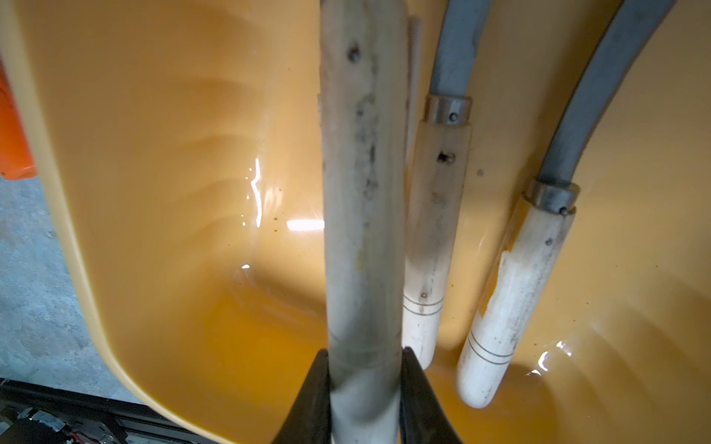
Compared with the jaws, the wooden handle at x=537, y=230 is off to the right.
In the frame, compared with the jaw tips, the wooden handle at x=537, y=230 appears higher.
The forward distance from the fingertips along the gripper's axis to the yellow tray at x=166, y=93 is 0.024 m.
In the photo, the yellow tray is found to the left of the gripper.
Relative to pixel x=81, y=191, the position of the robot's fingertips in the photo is lower.
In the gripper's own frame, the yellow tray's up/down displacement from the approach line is 0.086 m up.
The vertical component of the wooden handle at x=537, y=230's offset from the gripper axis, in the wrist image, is 0.038 m up.
